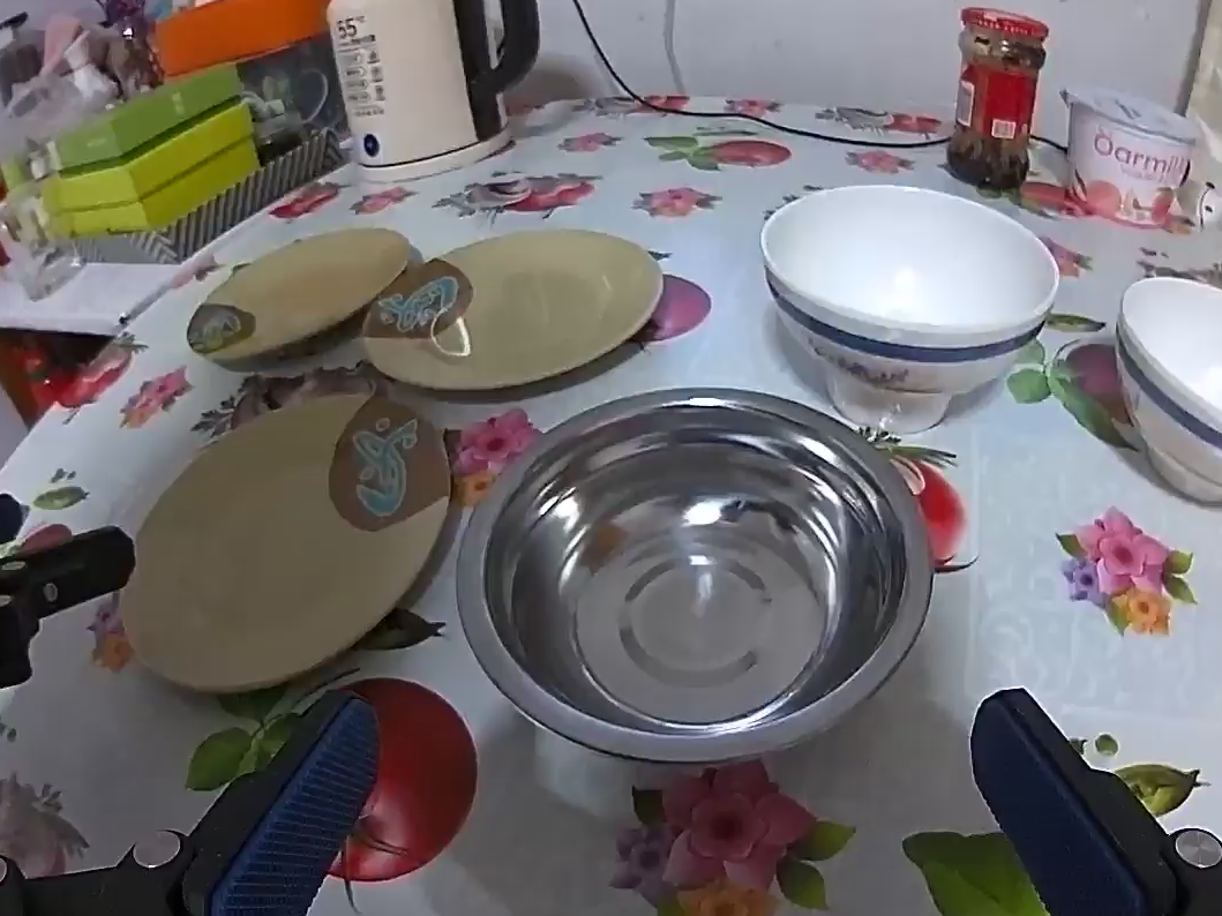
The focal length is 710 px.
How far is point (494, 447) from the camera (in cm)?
28.3
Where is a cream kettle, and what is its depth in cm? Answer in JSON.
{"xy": [418, 74], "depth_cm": 47.7}
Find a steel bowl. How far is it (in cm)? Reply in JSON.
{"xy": [694, 573], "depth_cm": 22.8}
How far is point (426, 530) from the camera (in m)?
0.236
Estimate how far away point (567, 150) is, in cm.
54.7
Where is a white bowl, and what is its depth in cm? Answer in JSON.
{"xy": [917, 292], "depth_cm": 28.0}
